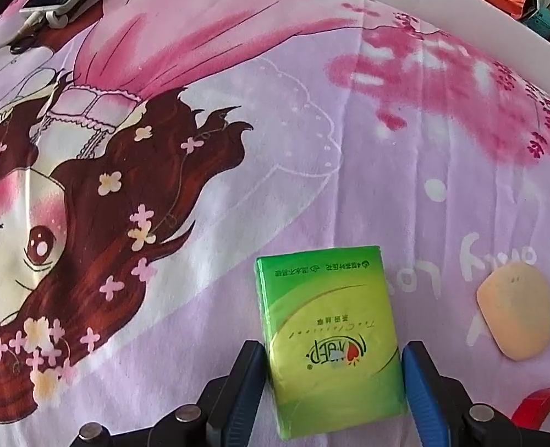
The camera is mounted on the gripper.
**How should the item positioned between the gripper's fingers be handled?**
It should be gripped gently by its two long sides so that it is not crushed.

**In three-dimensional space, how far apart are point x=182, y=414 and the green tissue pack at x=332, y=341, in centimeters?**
5.4 centimetres

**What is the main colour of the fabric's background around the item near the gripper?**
Light purple

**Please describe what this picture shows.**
A green rectangular item lies between dark gripper fingers on a fabric printed with a cartoon figure with long brown hair and flowers, with a round beige object to the right.

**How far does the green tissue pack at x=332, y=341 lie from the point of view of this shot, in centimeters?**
10.6 centimetres

